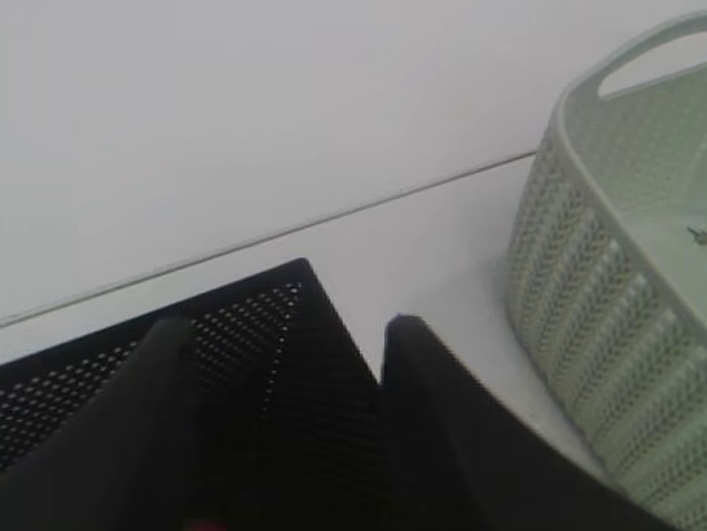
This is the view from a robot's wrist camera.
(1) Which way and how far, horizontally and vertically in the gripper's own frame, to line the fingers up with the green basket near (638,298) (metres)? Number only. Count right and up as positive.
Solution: [+0.093, -0.032]
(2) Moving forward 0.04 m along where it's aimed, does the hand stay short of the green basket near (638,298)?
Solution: yes
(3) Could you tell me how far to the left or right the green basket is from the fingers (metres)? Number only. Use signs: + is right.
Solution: +0.093
